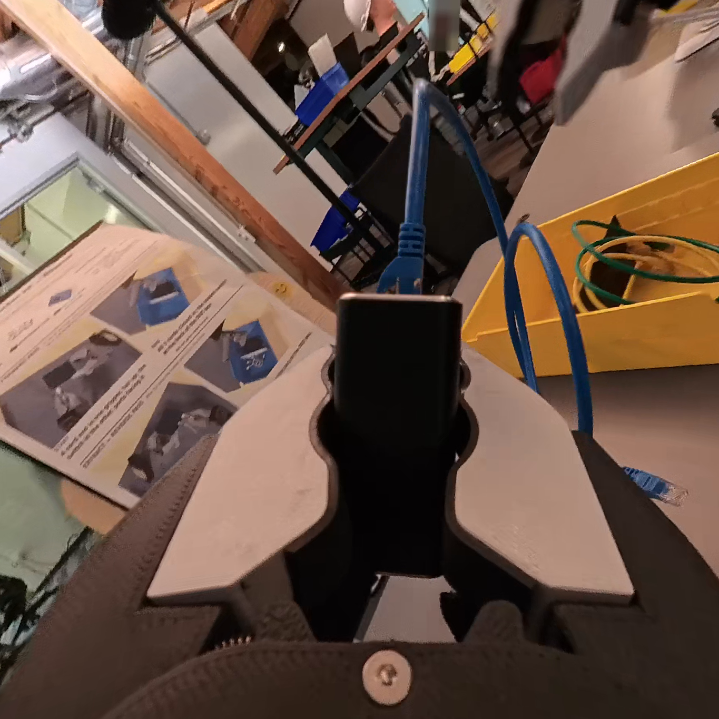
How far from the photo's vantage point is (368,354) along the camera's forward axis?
0.09 metres

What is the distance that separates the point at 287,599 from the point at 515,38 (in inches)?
13.68

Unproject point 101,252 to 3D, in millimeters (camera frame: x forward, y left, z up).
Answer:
(575, 315, 130)

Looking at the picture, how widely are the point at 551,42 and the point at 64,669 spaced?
1.307 feet

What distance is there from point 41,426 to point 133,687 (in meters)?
0.47

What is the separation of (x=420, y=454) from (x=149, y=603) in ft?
0.18

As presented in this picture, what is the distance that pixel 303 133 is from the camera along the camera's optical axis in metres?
2.56

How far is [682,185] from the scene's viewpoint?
17.72 inches

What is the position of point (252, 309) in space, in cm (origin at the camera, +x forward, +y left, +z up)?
(54.3, 12.7, 5.9)

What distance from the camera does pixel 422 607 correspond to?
43.2 cm

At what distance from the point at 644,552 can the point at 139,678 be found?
0.07 metres

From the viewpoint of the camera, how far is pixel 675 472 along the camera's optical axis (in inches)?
13.11

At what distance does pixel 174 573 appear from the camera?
67mm

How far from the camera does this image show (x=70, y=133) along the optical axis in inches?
150.88

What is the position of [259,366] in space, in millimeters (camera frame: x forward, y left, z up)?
(519, 114, -11)

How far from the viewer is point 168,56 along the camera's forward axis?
16.700 feet

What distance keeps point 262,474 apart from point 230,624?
27 millimetres

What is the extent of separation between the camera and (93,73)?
2734 mm
